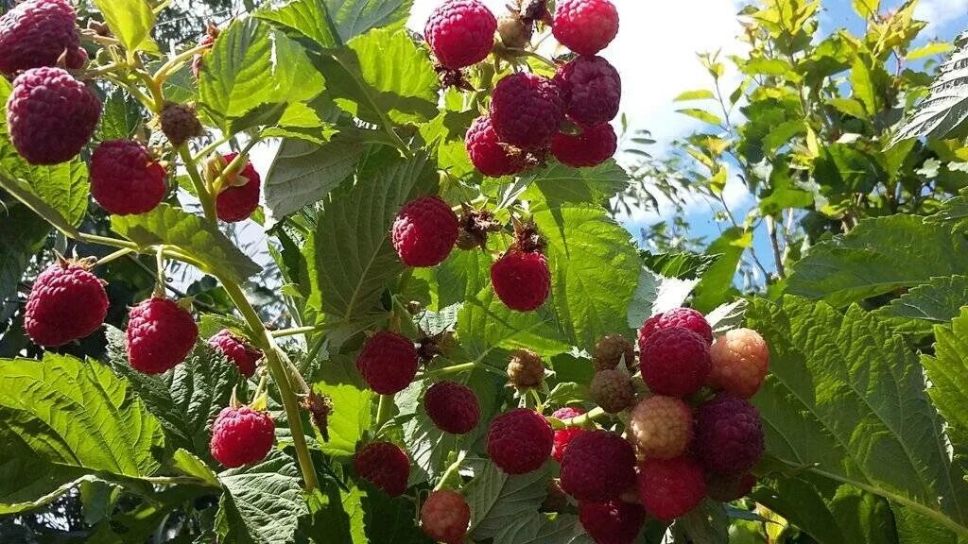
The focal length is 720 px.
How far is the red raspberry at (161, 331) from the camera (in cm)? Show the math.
Edges: (160, 296), (160, 373)
True span ≈ 2.1 cm
Span in pixels = 373 − 296 = 77 px
Depth = focal length × true span ÷ span in pixels = 720 × 2.1 ÷ 77 = 19.6 cm
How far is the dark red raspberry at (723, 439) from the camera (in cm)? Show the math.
Edges: (724, 393), (724, 476)
True span ≈ 2.1 cm
Span in pixels = 476 − 393 = 83 px
Depth = focal length × true span ÷ span in pixels = 720 × 2.1 ÷ 83 = 18.2 cm
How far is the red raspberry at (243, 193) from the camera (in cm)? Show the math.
Edges: (237, 153), (227, 222)
True span ≈ 2.2 cm
Span in pixels = √((237 − 227)² + (222 − 153)²) = 70 px
Depth = focal length × true span ÷ span in pixels = 720 × 2.2 ÷ 70 = 22.6 cm
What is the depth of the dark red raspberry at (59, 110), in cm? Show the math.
Edges: (53, 66), (53, 165)
True span ≈ 2.2 cm
Span in pixels = 165 − 66 = 99 px
Depth = focal length × true span ÷ span in pixels = 720 × 2.2 ÷ 99 = 16.0 cm
